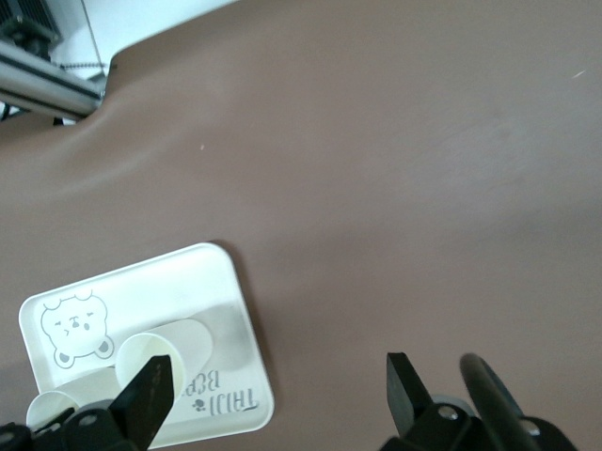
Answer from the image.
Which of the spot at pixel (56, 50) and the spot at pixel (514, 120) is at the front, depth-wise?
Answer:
spot at pixel (514, 120)
